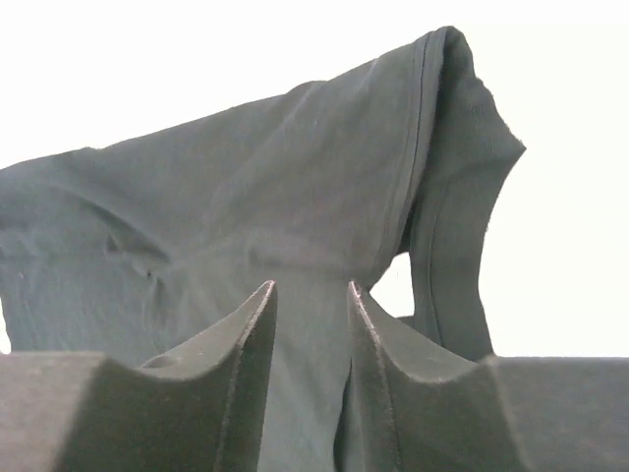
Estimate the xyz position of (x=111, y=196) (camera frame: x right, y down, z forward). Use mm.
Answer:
(-168, -37, 317)

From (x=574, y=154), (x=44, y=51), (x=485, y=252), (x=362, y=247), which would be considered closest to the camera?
(x=574, y=154)

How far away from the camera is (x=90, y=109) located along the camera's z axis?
0.329 m

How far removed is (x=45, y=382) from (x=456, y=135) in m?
0.162

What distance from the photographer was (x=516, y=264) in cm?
16.4

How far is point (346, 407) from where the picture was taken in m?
0.217

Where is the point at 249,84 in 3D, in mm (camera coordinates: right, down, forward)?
(-39, -92, 227)

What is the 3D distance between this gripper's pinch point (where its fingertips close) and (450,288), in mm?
72

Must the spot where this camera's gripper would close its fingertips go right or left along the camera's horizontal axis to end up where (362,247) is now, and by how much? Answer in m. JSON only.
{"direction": "right", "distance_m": 0.025}

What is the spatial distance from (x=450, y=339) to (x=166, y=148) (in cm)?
22.0

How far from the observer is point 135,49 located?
0.281m

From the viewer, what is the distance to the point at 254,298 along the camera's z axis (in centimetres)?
12.6

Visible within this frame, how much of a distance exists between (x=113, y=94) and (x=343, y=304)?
25.2 centimetres

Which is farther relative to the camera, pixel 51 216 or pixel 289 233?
pixel 51 216

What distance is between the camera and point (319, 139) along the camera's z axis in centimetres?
19.2

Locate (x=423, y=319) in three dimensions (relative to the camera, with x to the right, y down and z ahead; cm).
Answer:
(5.3, 3.8, 18.7)

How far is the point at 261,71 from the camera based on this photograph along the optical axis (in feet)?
0.722

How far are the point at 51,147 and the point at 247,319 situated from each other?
386mm

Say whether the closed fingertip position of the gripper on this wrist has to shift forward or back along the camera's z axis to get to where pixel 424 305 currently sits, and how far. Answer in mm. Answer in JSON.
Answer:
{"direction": "forward", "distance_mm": 37}

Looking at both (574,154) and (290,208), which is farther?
(290,208)

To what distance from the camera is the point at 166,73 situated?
26.6 cm

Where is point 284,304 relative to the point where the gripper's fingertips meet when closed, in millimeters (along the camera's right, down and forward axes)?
(-17, 19, 82)

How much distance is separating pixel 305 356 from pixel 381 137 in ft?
0.428

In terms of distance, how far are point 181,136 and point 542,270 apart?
0.228 meters

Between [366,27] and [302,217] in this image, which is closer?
[366,27]

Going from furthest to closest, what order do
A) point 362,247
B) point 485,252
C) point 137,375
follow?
point 362,247 → point 485,252 → point 137,375

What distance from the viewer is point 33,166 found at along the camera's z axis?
1.277 feet
